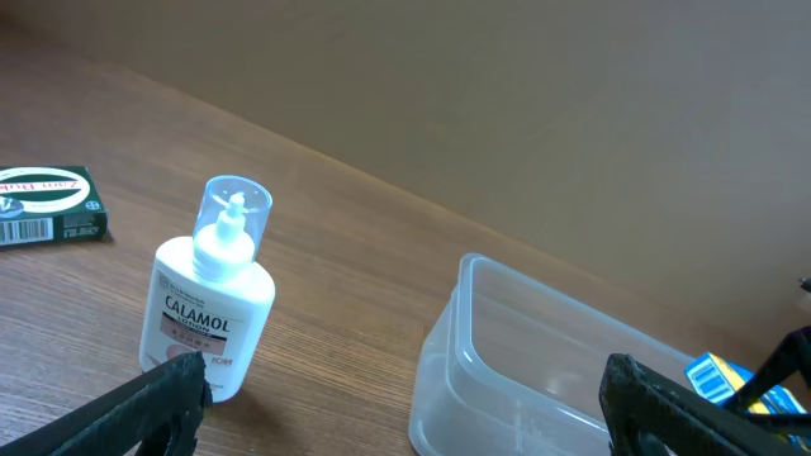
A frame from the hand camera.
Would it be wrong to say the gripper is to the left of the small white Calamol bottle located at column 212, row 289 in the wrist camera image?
yes
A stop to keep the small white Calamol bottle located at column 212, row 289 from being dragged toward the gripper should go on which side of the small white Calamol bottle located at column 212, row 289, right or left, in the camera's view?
right
